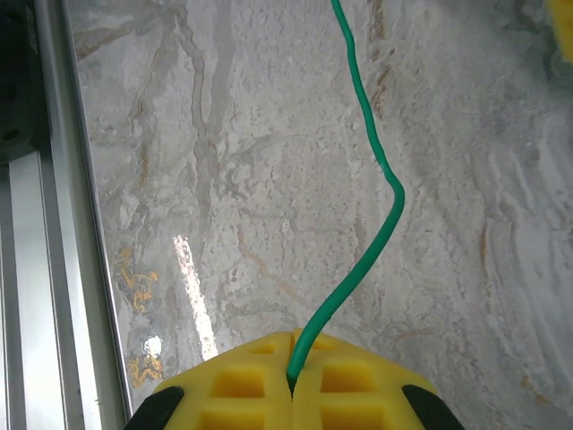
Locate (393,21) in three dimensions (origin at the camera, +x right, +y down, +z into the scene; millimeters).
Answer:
(63, -116, 207)

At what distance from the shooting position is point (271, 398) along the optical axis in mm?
60

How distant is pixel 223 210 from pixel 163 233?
0.035m

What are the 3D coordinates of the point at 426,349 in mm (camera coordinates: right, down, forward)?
(60, 58, 151)

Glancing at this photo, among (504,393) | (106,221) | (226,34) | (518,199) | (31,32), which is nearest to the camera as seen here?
(504,393)

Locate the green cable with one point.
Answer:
(377, 246)

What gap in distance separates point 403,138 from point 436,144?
0.66 inches

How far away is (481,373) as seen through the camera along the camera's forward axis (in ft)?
0.476

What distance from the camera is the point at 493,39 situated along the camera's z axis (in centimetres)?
19.3

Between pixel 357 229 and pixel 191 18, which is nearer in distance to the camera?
pixel 357 229

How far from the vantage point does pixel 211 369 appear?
71 mm

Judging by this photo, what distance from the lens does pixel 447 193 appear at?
0.559ft

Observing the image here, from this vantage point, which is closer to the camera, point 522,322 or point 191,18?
point 522,322

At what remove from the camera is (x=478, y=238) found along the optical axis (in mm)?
162

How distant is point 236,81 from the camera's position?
0.211m

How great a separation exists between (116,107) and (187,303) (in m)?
0.134

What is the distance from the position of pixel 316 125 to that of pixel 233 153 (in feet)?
0.160

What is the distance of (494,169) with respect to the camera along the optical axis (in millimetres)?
170
